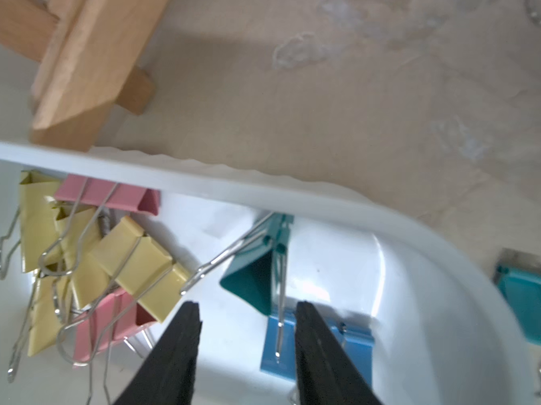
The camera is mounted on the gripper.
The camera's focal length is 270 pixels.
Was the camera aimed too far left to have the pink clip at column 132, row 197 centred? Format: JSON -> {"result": "no"}
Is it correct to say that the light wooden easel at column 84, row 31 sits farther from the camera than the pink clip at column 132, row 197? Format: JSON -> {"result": "no"}
